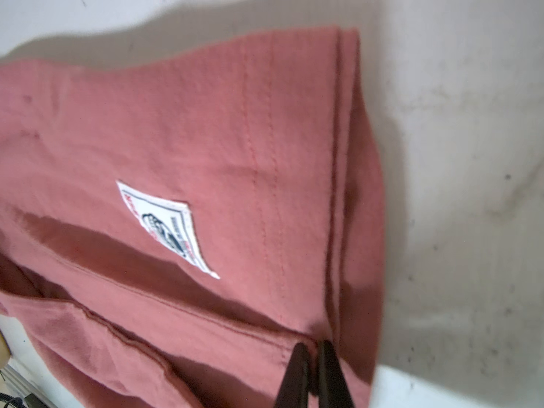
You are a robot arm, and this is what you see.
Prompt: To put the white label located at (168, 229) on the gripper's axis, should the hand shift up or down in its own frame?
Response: It's up in the gripper's frame.

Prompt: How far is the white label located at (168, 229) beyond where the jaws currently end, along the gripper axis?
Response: 2.7 centimeters.

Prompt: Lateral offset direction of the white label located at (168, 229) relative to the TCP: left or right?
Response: Left, as far as I can tell.

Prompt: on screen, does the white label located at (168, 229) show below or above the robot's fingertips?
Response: The white label located at (168, 229) appears above the robot's fingertips in the camera image.

